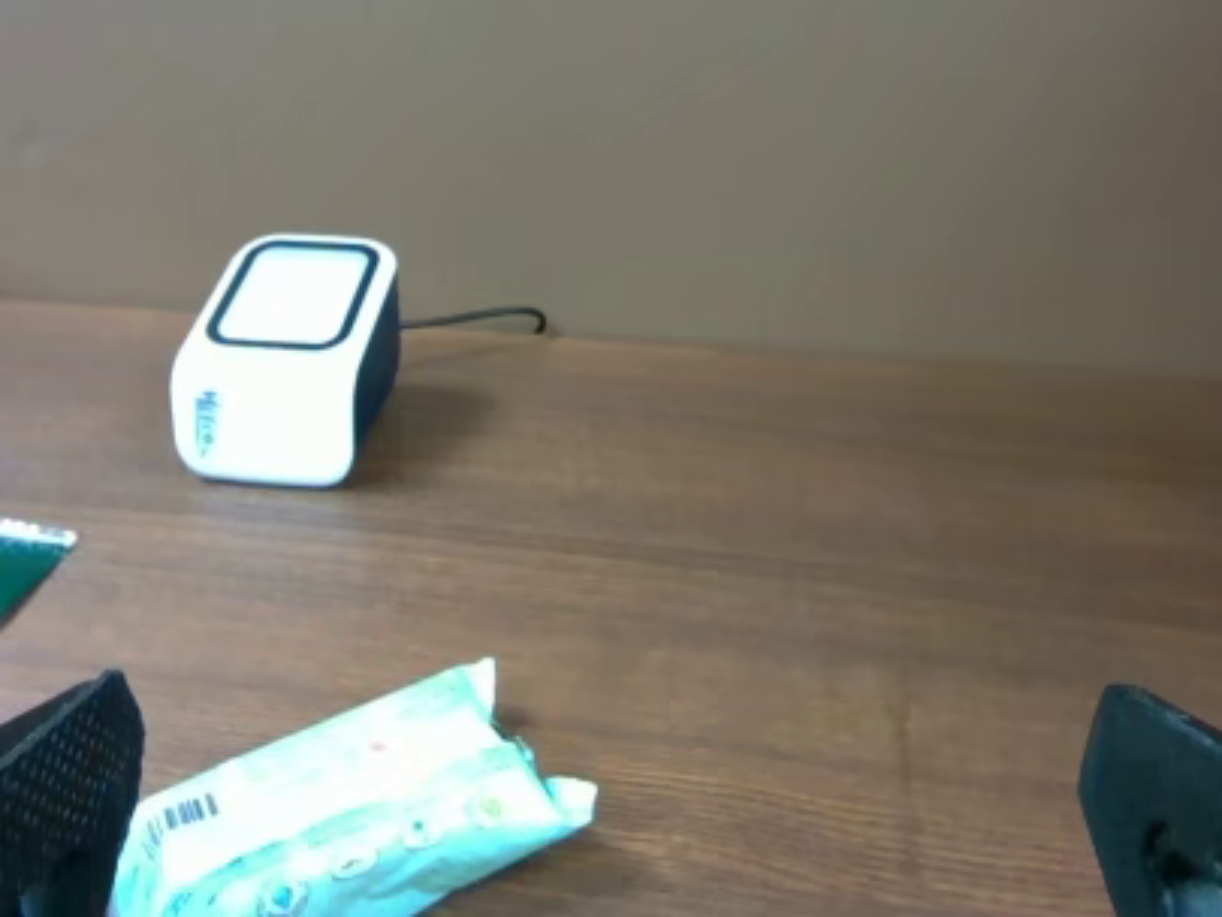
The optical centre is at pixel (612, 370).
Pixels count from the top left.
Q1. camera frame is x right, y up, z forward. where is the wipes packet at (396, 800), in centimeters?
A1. (-5.9, -11.7, 26.6)

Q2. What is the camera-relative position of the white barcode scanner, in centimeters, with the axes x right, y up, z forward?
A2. (-14.9, 0.8, 45.4)

